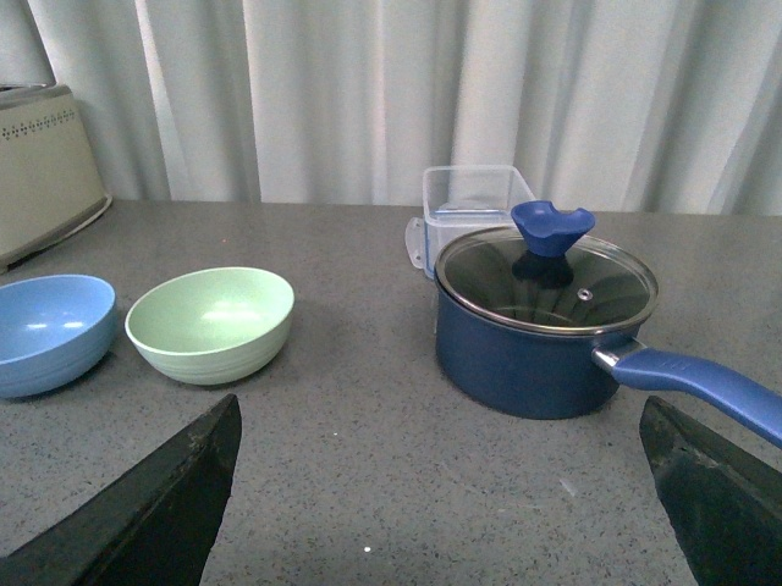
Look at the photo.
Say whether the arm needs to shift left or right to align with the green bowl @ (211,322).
Left
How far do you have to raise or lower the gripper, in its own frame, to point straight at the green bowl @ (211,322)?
Down: 0.180 metres
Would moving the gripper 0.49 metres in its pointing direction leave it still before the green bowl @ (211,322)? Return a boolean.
False
